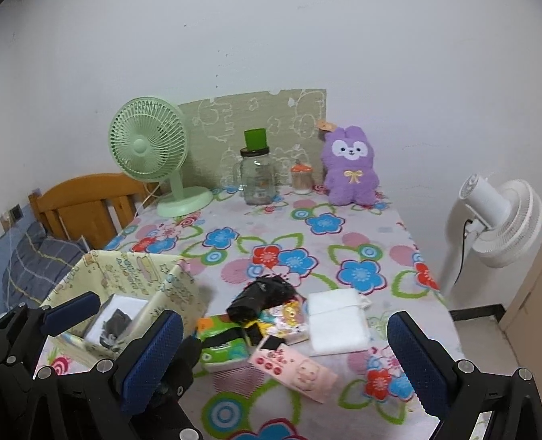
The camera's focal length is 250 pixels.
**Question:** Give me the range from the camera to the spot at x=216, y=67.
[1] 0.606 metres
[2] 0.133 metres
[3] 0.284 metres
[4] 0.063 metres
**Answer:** 1

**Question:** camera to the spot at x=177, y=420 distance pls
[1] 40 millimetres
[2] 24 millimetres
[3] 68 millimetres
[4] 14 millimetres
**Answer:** 3

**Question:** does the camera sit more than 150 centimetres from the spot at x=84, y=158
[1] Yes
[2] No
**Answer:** 2

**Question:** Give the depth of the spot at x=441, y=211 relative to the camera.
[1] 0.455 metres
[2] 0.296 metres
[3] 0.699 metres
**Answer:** 3

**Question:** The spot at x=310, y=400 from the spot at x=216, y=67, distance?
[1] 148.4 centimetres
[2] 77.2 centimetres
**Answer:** 2

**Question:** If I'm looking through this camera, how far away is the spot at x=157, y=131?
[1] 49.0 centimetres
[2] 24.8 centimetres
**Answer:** 1

